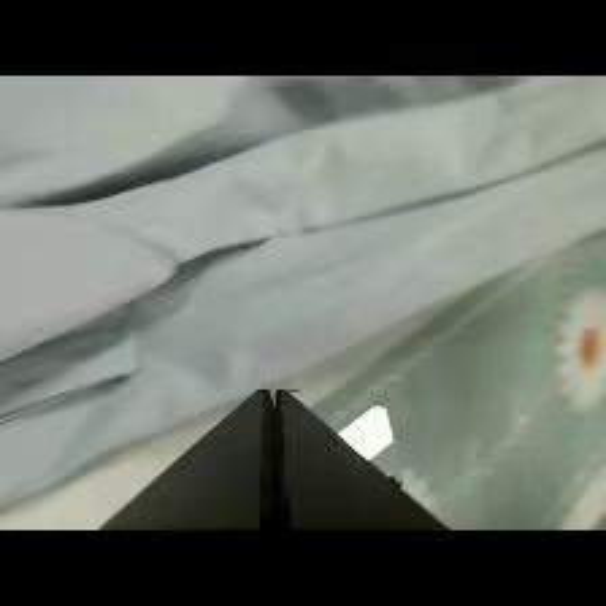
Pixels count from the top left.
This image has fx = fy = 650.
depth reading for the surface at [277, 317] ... 14 in
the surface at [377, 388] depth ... 17 in
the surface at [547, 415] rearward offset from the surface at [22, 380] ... 12 in
